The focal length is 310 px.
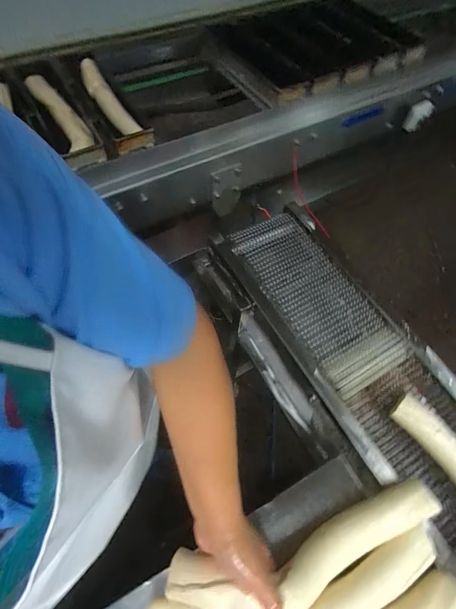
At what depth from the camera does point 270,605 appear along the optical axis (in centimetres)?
31.0

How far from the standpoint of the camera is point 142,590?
39.4 cm

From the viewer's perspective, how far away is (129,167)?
28.15 inches

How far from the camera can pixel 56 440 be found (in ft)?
0.583

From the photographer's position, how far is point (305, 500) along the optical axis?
444 millimetres

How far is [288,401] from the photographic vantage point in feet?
2.079

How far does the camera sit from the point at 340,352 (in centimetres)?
54.6

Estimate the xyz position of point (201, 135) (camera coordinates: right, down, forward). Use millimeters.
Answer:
(-62, -398, 726)

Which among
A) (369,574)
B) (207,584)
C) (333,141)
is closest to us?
(207,584)

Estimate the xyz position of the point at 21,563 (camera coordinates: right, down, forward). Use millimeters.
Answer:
(-108, 135, 161)

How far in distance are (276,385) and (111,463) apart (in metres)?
0.457

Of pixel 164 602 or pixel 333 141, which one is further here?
pixel 333 141

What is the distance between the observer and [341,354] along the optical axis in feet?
1.784

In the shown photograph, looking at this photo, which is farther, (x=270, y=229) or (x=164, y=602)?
(x=270, y=229)

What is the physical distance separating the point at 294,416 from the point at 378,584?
0.276 meters

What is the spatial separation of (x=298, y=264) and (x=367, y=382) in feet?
0.853

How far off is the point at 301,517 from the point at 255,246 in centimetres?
47.7

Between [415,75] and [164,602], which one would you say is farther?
[415,75]

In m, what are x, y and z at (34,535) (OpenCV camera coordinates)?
(-0.104, 0.124, 0.166)

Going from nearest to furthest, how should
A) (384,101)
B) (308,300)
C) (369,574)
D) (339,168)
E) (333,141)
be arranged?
(369,574)
(308,300)
(384,101)
(333,141)
(339,168)

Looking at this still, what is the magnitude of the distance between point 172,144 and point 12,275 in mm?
674

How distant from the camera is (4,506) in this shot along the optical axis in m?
0.174

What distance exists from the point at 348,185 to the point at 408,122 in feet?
1.692
